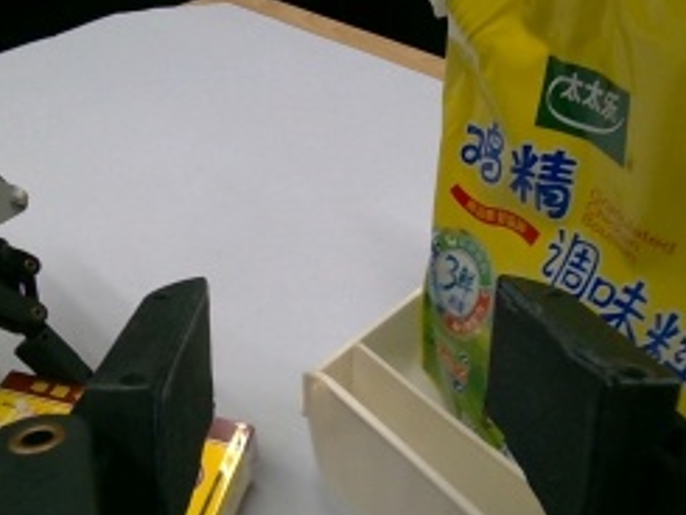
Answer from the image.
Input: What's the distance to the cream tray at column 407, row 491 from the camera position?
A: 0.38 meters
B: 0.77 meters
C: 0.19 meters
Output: C
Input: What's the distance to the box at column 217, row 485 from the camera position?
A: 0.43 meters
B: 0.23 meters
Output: B
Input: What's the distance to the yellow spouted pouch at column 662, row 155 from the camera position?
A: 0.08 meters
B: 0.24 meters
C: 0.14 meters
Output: C
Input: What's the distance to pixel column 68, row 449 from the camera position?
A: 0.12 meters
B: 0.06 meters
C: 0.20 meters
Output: B
